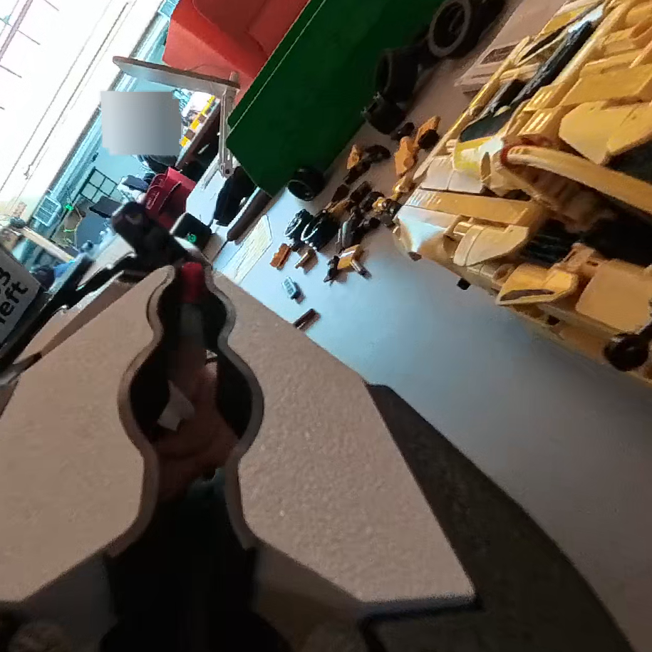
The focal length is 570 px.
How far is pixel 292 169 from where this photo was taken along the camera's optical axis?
595 millimetres

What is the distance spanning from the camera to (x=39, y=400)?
83mm

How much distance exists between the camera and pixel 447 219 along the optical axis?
0.722 ft

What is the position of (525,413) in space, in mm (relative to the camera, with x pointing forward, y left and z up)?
(207, -61, -29)

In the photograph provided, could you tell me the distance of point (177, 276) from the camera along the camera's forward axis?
12.6cm

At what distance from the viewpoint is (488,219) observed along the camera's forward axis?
0.648ft

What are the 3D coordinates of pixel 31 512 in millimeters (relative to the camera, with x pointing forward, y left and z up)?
(67, 38, -24)

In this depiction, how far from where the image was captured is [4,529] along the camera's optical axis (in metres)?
0.064

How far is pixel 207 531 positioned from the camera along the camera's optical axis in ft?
0.917

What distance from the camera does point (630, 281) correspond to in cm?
14.9

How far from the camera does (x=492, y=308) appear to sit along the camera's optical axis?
0.838ft

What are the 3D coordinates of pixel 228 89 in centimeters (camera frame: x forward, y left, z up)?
(104.0, 19.0, 43.1)
